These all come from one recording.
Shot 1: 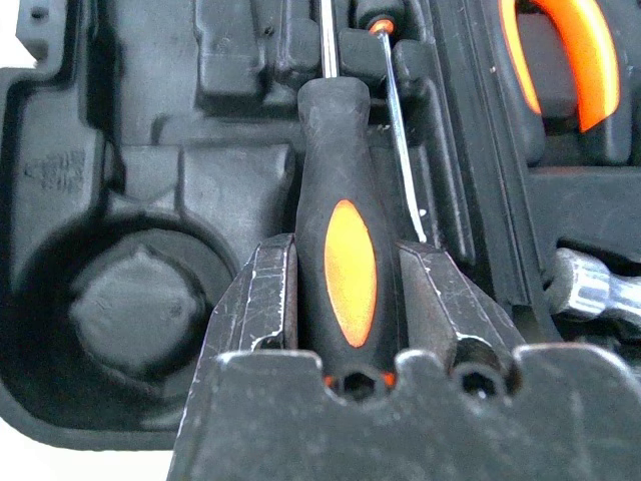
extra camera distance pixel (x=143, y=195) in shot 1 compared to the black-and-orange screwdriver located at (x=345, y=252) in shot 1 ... 2 cm
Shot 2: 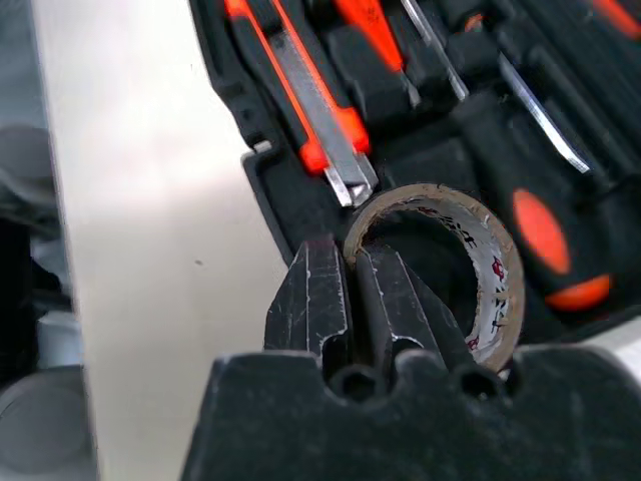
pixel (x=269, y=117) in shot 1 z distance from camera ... 13 cm
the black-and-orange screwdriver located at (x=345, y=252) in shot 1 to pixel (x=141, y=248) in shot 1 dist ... 5 cm
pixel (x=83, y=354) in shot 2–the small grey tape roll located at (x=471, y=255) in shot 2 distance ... 16 cm
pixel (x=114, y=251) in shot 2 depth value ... 18 cm
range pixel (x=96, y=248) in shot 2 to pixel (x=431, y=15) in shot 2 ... 19 cm
